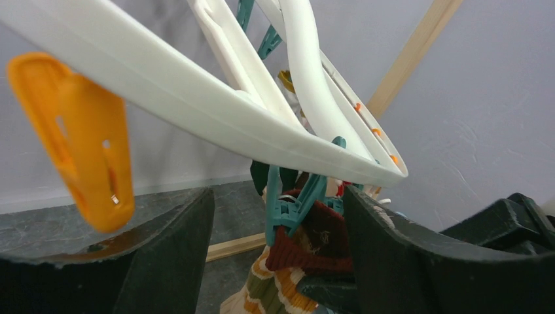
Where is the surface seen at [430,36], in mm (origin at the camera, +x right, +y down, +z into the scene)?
(329, -268, 619)

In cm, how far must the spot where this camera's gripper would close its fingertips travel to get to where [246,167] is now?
57.2

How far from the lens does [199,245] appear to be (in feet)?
0.40

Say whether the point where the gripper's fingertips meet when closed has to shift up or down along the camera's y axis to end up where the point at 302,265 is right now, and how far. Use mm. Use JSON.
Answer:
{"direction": "down", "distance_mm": 46}

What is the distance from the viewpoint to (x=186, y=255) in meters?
0.10

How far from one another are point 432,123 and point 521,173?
196 millimetres

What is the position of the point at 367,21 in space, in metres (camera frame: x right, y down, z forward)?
(0.175, -0.279, 0.577)

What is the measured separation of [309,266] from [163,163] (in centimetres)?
49.7

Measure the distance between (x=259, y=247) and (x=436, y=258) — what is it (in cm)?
55.4

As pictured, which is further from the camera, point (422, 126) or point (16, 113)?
point (422, 126)

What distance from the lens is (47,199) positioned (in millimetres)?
500

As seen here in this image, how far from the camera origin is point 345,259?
16.3 centimetres

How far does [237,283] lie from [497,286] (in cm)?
52.4

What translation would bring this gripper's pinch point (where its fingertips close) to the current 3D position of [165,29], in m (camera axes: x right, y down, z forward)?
(-0.171, -0.208, 0.267)

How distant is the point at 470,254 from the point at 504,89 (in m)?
0.62

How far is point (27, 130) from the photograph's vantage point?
421mm

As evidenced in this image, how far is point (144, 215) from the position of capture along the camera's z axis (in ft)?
1.79

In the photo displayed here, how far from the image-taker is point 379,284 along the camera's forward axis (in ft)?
0.31

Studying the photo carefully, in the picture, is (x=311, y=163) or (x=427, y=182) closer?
(x=311, y=163)

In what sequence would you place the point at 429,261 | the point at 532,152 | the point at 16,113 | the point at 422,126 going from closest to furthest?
the point at 429,261
the point at 16,113
the point at 532,152
the point at 422,126

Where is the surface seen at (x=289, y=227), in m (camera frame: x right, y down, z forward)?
(0.005, 0.043, 0.174)

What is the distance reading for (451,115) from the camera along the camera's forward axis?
615 mm

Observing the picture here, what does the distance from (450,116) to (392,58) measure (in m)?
0.19

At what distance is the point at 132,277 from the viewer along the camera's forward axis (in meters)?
0.07

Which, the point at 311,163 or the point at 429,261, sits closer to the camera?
the point at 429,261

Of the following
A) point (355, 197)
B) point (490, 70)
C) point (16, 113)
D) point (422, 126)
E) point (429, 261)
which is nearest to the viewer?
point (429, 261)

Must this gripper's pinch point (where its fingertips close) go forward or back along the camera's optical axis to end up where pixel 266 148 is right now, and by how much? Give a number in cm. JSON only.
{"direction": "back", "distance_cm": 4.0}
